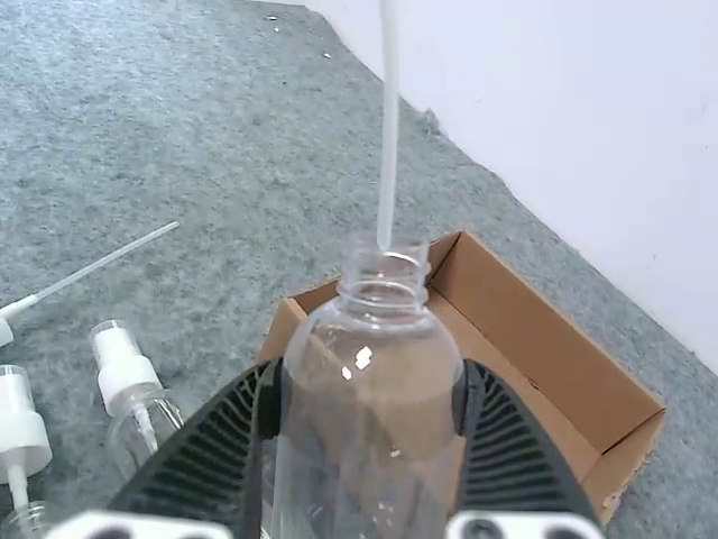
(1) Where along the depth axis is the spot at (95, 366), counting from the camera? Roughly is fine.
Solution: Around 0.22 meters
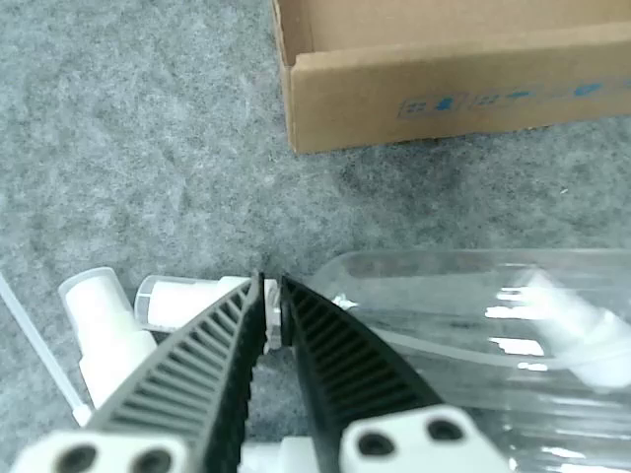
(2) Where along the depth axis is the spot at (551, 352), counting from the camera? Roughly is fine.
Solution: Around 0.13 meters
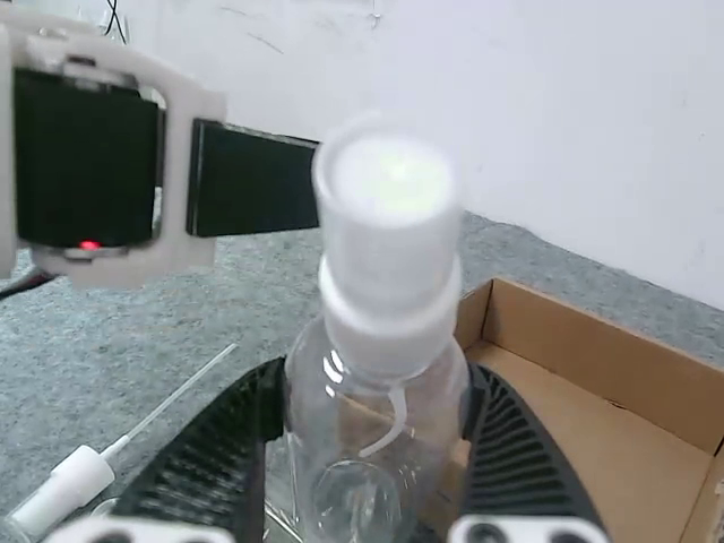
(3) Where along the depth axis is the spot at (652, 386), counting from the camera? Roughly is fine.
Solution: Around 0.28 meters
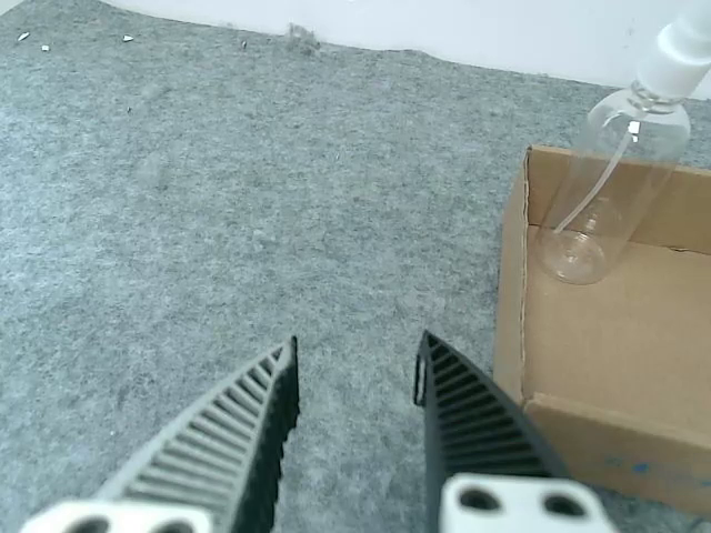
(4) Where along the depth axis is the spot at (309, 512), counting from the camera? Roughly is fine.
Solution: Around 0.22 meters
